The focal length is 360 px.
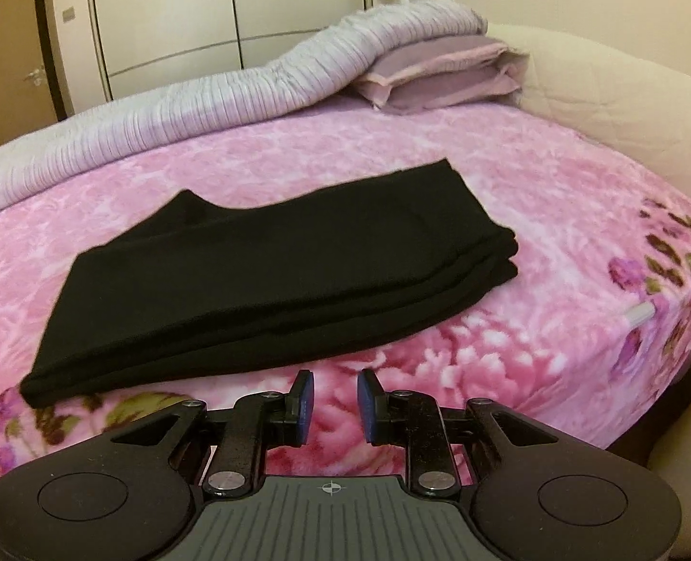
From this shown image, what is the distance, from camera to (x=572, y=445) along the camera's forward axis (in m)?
0.061

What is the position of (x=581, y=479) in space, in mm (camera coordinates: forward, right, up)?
(49, 46, -37)

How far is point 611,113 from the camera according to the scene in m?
0.581

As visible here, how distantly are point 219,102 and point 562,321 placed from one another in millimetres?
835

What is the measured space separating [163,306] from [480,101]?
98.9 centimetres

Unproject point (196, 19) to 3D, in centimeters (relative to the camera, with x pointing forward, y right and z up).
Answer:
(156.2, -85.6, 155.7)

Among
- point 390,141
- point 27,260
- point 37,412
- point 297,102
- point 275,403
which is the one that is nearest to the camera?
point 275,403

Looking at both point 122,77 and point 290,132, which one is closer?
point 290,132

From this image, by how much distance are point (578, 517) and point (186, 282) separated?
1.038 feet

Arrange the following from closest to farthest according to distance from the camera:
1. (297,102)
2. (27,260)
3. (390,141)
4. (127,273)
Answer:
(127,273) < (27,260) < (390,141) < (297,102)

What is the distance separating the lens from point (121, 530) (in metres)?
0.037

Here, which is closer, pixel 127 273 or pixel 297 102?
pixel 127 273

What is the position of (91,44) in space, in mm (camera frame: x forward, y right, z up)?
(1371, -1491, 1440)

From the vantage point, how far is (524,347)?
241mm

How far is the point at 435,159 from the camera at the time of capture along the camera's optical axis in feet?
1.843

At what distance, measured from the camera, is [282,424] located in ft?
0.288

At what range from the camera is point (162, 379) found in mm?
224

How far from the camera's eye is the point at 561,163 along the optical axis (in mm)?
538

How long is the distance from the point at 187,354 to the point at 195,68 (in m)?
2.176

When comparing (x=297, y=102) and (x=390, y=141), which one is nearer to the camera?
(x=390, y=141)

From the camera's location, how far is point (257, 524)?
0.148ft

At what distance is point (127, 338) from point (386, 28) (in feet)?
3.016

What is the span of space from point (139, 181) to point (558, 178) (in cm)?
76.7
